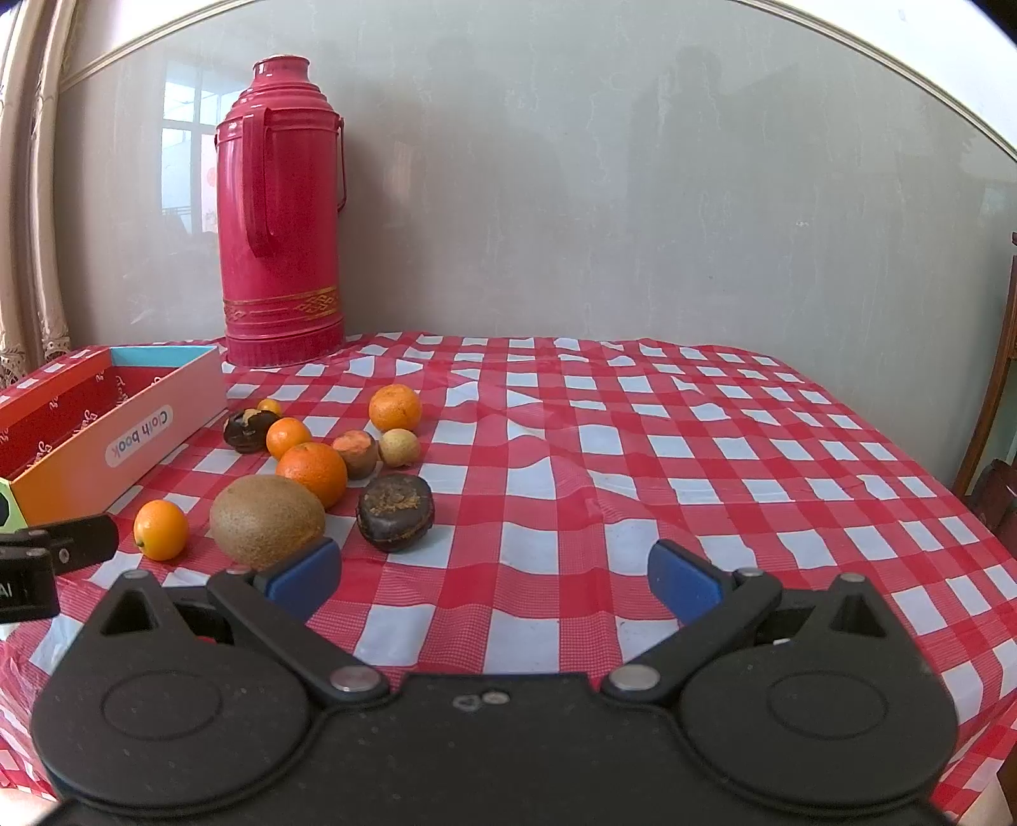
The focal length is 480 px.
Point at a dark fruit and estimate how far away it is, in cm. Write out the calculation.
Location: (396, 512)
Opposite edges: (357, 521), (433, 502)
Span in the image = √((433 - 357)² + (521 - 502)²) = 78 px
True span ≈ 4.0 cm
Distance from the camera = focal length · true span / span in the image = 480 · 4.0 / 78 = 24.6 cm
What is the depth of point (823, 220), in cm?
50.9
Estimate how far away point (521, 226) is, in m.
0.55
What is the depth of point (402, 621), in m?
0.19
